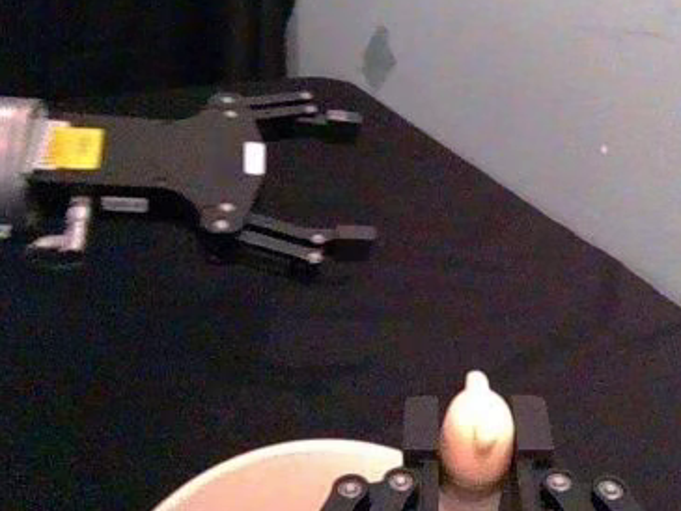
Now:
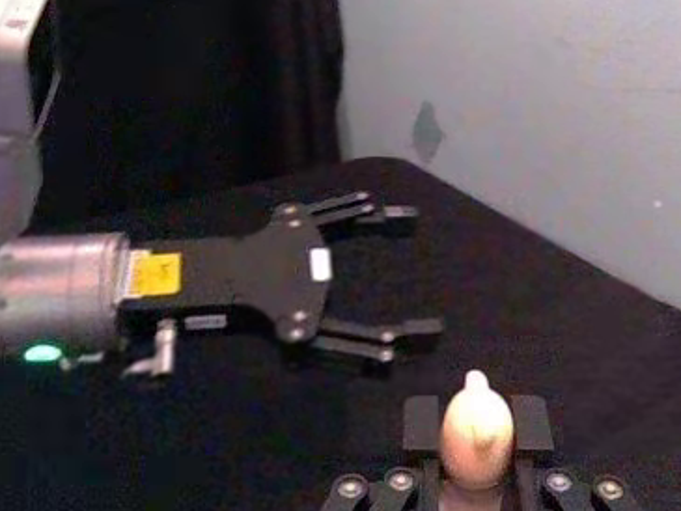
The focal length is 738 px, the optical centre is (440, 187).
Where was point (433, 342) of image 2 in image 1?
[365, 249]
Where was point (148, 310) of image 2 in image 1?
[62, 184]
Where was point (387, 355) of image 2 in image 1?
[315, 257]
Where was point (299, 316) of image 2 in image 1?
[226, 208]
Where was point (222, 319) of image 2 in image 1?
[144, 203]
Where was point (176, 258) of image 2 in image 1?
[97, 133]
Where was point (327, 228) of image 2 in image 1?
[265, 124]
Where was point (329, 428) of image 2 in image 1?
[246, 334]
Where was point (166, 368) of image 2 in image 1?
[76, 246]
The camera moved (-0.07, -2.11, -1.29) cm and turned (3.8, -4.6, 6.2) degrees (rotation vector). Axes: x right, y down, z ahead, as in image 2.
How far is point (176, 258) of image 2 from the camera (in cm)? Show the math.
In image 1: (97, 133)
Lens distortion: small
Corrected for the turn = (97, 133) rotated by (-3.8, 4.6, -6.2) degrees = (166, 216)
Shift in y = 216 - 258 = -42 px
Pixels from centre = 216 - 187 = 29 px
Depth = (focal length × move down - pixels from centre × move ahead) / shift = (738 × (-2.11) - 29 × (-1.29)) / (-42) = (-1557.18 - (-37.41)) / (-42) = -1519.77 / (-42) = 36.2 cm
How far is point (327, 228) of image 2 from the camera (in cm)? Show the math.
In image 1: (265, 124)
Lens distortion: small
Corrected for the turn = (265, 124) rotated by (-3.8, 4.6, -6.2) degrees = (324, 189)
Shift in y = 189 - 228 = -39 px
Pixels from centre = 189 - 187 = 2 px
Depth = (focal length × move down - pixels from centre × move ahead) / shift = (738 × (-2.11) - 2 × (-1.29)) / (-39) = (-1557.18 - (-2.58)) / (-39) = -1554.6 / (-39) = 39.9 cm
